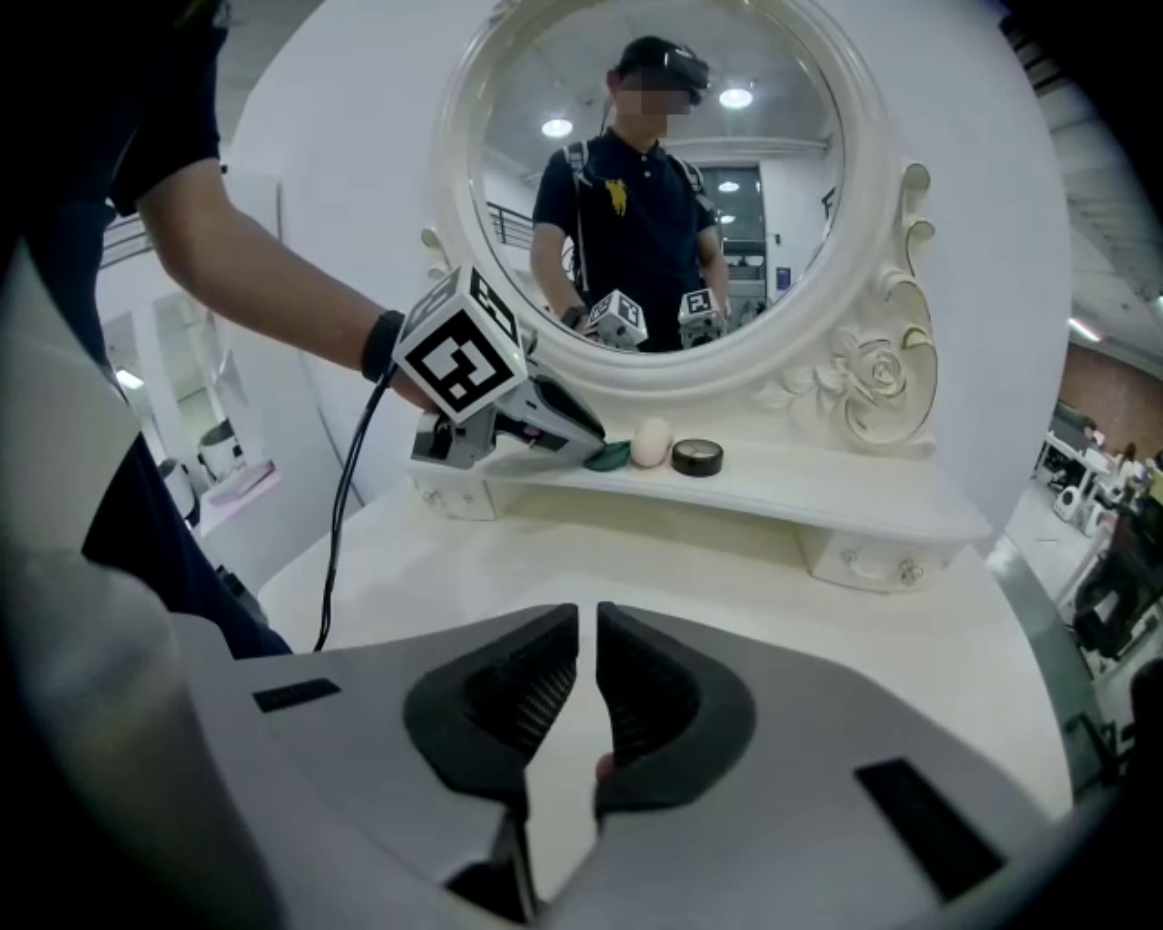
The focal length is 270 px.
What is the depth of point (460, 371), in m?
0.16
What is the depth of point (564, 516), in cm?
36.2
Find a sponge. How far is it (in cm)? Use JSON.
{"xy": [653, 442], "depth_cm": 25.7}
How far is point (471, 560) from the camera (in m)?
0.31
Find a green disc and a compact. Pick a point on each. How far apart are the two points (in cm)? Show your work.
Green disc: pixel (613, 456), depth ≈ 27.4 cm
Compact: pixel (695, 460), depth ≈ 24.0 cm
Gap in the image plane ≈ 7.2 cm
Depth gap = 27.4 - 24.0 = 3.4 cm
Straight-line distance = √(gap in the image plane² + depth gap²) = √(7.2² + 3.4²) = 8.0 cm
